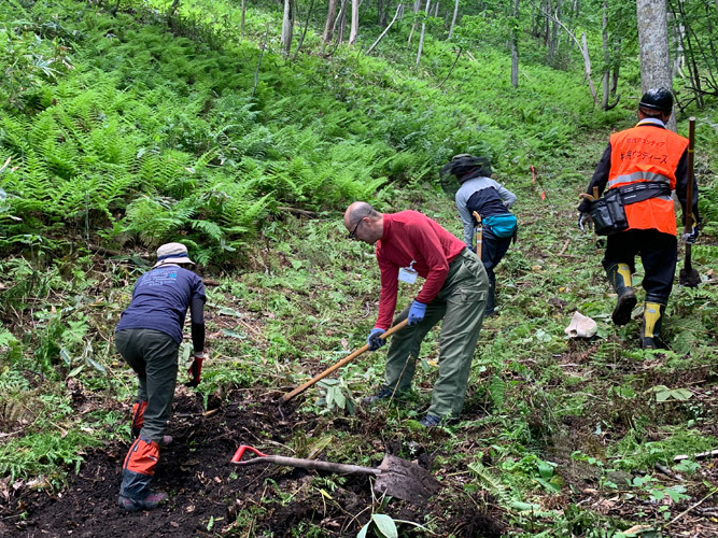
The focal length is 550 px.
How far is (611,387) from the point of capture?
14.8 feet

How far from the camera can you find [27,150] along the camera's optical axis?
24.2 feet

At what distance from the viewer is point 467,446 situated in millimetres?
4102

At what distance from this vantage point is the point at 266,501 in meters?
3.68

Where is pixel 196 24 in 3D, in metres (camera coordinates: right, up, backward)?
(-4.56, 6.87, -15.48)

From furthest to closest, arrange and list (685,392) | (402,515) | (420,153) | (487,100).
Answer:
(487,100), (420,153), (685,392), (402,515)

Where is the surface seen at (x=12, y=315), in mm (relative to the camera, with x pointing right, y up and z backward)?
(-3605, -487, -5773)

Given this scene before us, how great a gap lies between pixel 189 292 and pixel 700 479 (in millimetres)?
3772

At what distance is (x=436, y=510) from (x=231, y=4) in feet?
76.6

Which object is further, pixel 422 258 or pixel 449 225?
pixel 449 225

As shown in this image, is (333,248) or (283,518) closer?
(283,518)

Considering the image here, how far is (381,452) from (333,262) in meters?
4.75

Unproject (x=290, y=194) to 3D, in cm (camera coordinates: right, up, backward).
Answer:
(-118, 128, -941)

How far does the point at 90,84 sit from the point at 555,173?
10.9 m

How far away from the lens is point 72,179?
23.0 ft

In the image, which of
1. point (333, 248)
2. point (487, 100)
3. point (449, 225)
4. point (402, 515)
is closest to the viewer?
point (402, 515)

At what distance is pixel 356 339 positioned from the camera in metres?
6.54

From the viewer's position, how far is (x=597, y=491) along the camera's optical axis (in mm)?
3319

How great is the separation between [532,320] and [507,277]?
1769 millimetres

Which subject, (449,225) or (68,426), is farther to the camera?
(449,225)

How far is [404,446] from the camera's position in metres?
4.13

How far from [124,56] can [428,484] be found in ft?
35.6

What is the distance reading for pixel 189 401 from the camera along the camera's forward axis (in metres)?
5.16
